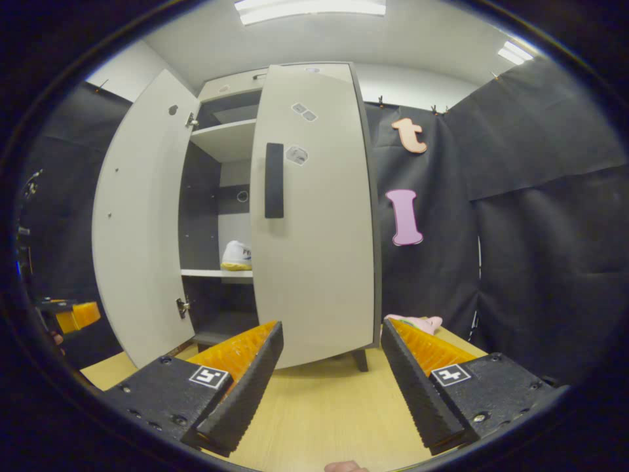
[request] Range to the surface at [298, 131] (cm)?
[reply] ~42.4 centimetres
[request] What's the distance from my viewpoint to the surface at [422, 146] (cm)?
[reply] ~99.1 centimetres
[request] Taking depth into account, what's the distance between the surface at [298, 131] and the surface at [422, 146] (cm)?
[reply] ~91.9 centimetres
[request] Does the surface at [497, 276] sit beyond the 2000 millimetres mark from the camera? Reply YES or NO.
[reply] NO
